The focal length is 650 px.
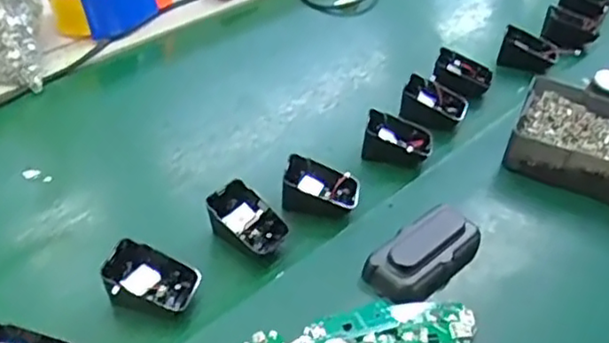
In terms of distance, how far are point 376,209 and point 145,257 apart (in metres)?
0.211

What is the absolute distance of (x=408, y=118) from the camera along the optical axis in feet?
2.288

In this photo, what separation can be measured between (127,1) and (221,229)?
0.422 meters

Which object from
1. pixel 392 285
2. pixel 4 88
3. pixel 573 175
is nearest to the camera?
pixel 392 285

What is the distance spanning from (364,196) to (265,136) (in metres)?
0.131

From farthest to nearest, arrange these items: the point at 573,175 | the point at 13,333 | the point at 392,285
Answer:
the point at 573,175, the point at 392,285, the point at 13,333

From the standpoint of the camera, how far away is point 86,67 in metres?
0.804

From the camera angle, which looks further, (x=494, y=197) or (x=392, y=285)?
(x=494, y=197)

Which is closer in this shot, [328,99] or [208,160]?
[208,160]

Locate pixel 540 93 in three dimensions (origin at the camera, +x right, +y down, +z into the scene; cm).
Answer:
(25.1, -8.3, 70.0)

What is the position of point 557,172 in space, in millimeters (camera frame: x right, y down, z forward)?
(239, 1, 623)

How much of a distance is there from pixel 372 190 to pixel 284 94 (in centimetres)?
19.7

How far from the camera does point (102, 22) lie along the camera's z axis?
0.818 m

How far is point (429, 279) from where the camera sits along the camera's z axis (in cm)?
51.8

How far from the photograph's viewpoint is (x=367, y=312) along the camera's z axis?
493 mm

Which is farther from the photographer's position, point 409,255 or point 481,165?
point 481,165

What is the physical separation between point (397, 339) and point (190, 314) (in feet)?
0.528

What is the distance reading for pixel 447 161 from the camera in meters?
0.655

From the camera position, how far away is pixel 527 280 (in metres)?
0.561

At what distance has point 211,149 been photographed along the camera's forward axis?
26.18 inches

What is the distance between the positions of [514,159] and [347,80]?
233mm

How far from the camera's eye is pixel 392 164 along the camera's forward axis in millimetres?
645

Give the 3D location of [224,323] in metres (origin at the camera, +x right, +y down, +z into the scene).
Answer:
(-0.061, 0.117, 0.501)
